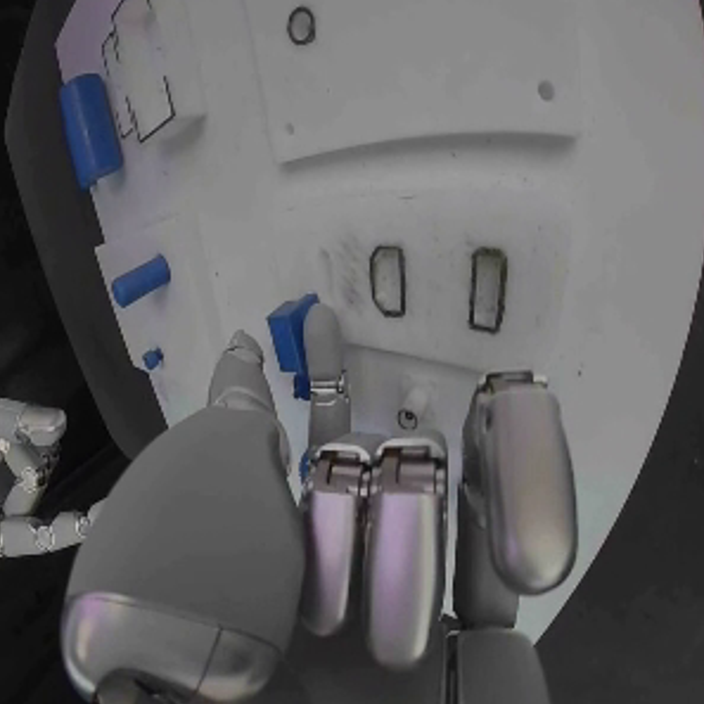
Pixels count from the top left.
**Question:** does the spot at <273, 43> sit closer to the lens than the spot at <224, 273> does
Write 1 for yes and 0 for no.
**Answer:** 1

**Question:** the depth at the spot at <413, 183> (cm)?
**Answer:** Roughly 11.3 cm.

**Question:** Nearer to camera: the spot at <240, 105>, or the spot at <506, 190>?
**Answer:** The spot at <506, 190>, it seems.

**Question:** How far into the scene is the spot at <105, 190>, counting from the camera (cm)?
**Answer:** Around 20.1 cm.

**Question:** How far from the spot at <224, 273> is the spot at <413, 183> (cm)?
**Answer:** I get 11.5 cm.

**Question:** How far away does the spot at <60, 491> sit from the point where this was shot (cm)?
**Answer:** The camera is 76.3 cm from the spot at <60, 491>.

